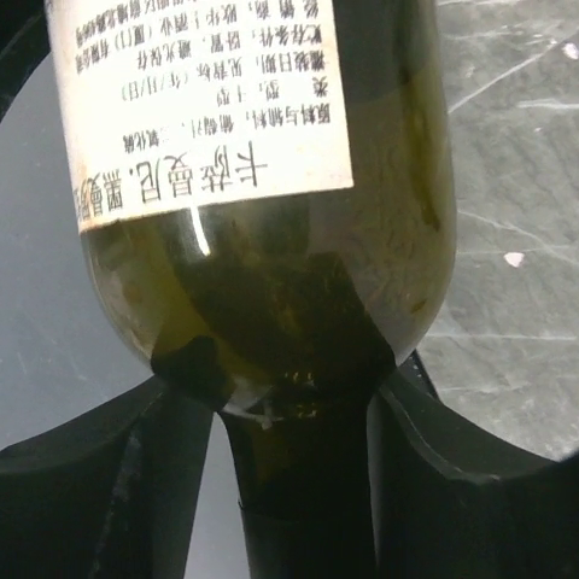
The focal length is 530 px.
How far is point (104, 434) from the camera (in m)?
0.08
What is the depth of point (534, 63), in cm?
25.7
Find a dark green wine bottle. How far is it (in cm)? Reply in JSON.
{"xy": [253, 109], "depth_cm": 8.3}
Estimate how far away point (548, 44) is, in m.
0.25
